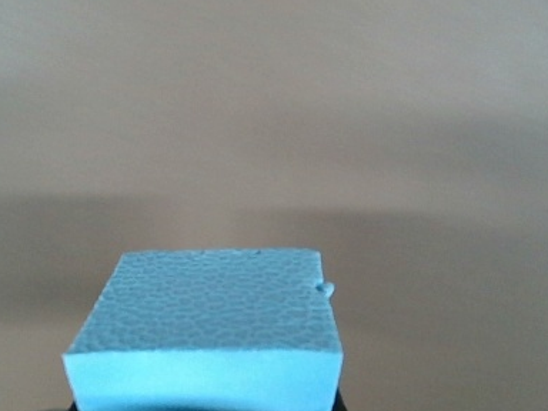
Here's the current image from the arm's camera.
Find a blue block and give the pixel.
(204, 336)
Please tell me the depth of point (438, 206) as seen from the camera.
about 11.8 inches
